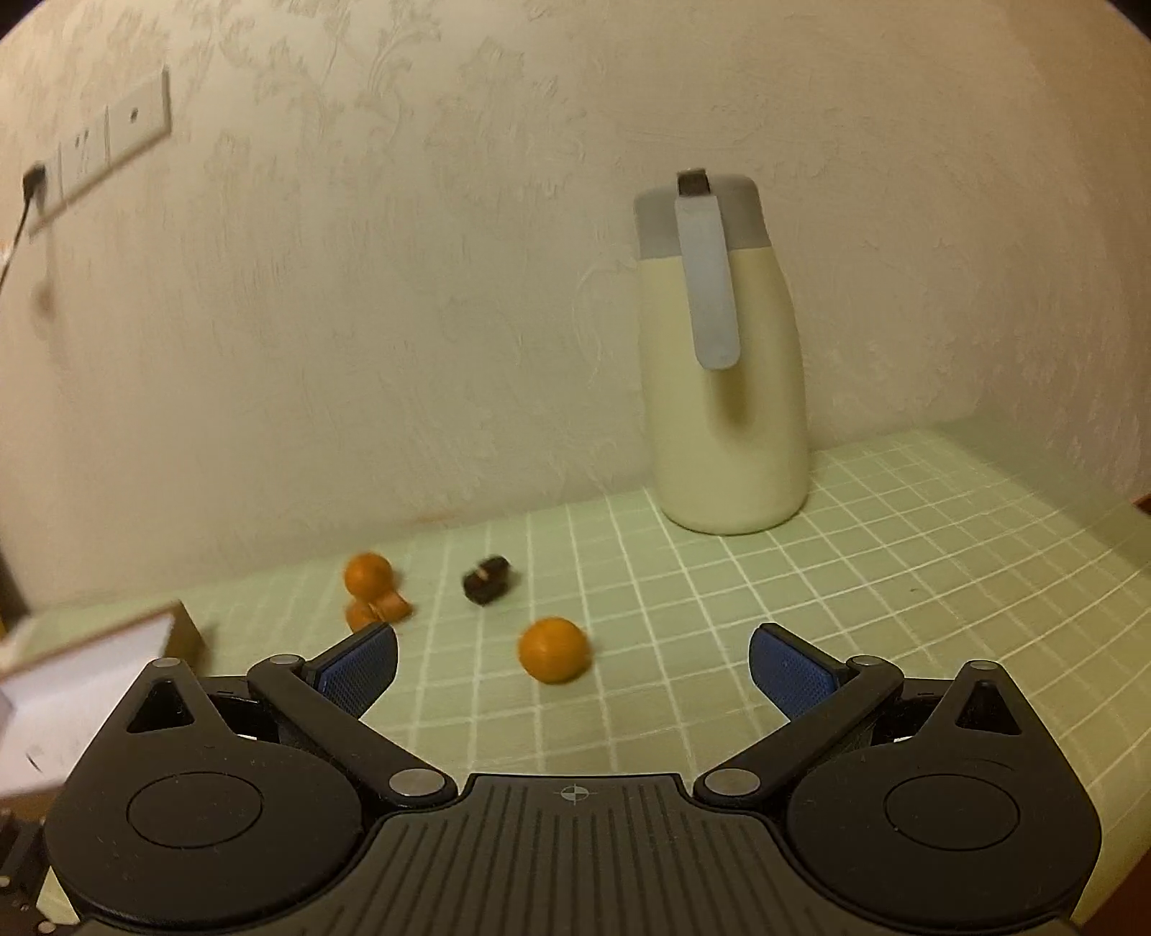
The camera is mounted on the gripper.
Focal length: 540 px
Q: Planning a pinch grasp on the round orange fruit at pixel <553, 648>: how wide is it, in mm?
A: Approx. 40 millimeters
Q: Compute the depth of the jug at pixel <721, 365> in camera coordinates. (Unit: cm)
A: Approx. 31 centimeters
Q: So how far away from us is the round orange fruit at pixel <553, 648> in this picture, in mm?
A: Approx. 297 millimeters
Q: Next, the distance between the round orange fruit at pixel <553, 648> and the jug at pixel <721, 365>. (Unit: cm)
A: Approx. 19 centimeters
